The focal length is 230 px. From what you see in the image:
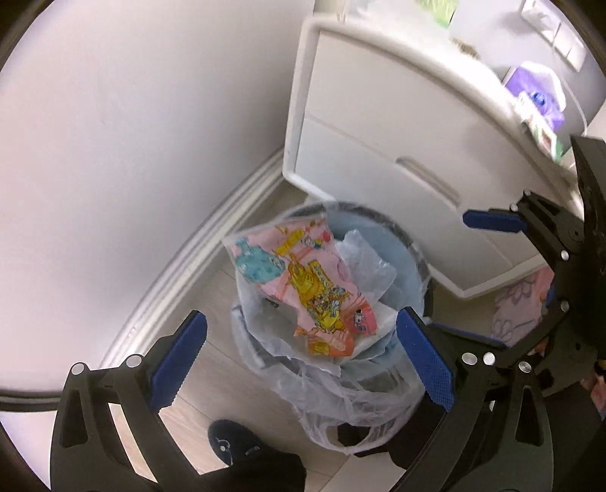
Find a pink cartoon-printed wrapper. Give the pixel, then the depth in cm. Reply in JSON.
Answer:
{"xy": [303, 280], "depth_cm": 26.1}

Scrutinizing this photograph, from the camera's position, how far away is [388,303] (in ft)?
1.002

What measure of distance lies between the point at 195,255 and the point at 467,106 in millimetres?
514

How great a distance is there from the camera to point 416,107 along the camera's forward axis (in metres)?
0.174

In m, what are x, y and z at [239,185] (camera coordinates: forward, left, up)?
(0.530, 0.140, 0.144)

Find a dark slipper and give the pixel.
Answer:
[235,443]

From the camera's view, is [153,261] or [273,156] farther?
[273,156]

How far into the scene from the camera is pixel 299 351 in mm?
224

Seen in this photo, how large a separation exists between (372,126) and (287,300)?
208mm

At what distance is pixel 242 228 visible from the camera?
54.5cm

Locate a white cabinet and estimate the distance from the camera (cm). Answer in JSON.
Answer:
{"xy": [398, 125], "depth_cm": 20.3}

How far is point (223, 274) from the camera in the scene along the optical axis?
1.708ft

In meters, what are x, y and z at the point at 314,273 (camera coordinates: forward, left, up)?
(0.275, -0.018, -0.032)

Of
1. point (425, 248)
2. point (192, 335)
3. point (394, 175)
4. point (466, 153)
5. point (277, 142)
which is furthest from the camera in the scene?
point (277, 142)

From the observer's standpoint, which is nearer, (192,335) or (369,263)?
(192,335)

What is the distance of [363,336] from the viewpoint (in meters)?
0.261

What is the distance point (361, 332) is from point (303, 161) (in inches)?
9.86

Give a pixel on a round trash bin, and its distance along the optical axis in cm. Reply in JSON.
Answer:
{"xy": [412, 249], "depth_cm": 30.1}

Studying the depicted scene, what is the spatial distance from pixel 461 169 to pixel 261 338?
0.268 metres

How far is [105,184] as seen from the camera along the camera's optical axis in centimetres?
20.0

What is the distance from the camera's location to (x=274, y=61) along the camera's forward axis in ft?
1.088
